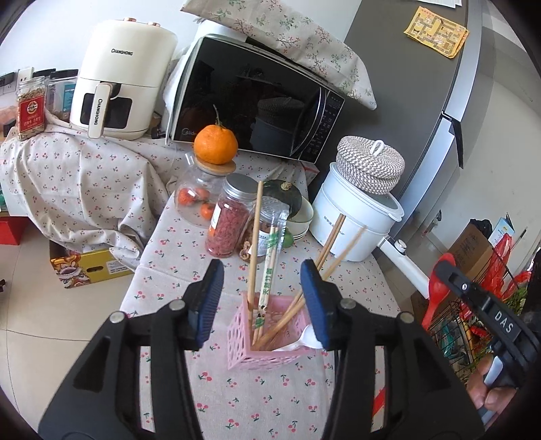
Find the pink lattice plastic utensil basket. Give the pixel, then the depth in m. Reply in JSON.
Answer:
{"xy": [243, 342], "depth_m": 0.170}

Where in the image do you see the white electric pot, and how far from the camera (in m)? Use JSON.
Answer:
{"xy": [351, 216], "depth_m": 0.430}

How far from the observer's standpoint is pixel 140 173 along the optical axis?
407mm

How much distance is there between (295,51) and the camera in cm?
36.5

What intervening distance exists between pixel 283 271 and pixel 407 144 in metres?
0.563

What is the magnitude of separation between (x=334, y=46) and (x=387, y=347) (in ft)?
1.947

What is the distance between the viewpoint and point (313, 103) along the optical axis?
50.3 centimetres

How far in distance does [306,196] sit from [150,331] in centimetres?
72.0

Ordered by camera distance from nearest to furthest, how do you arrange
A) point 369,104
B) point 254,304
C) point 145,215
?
point 254,304, point 145,215, point 369,104

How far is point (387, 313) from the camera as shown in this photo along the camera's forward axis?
38.8 cm

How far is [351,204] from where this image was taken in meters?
0.424

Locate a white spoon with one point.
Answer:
(309, 338)

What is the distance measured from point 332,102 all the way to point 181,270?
1.886ft

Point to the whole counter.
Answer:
(256,399)

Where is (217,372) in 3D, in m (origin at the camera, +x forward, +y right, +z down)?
(0.205, -0.056, 0.206)

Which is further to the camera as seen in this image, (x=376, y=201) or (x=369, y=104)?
(x=369, y=104)

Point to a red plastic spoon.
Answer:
(437,292)

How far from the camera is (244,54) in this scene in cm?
34.6

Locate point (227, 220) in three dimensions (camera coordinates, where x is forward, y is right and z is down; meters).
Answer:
(0.321, -0.053, 0.012)

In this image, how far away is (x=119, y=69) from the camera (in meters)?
0.282

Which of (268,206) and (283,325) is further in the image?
(268,206)

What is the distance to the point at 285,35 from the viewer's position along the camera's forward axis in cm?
32.8
